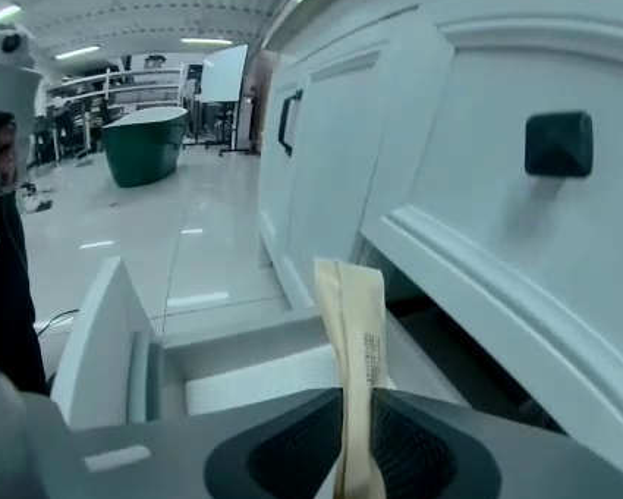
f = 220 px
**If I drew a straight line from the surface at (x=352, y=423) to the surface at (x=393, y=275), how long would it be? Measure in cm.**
18.2 cm.

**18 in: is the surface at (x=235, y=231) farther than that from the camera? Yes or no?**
Yes.

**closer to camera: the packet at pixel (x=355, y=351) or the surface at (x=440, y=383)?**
The packet at pixel (x=355, y=351).

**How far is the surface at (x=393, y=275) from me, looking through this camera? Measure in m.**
0.245 m.

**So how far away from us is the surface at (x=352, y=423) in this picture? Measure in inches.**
3.6 in.

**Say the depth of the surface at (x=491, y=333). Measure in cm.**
8.7 cm.

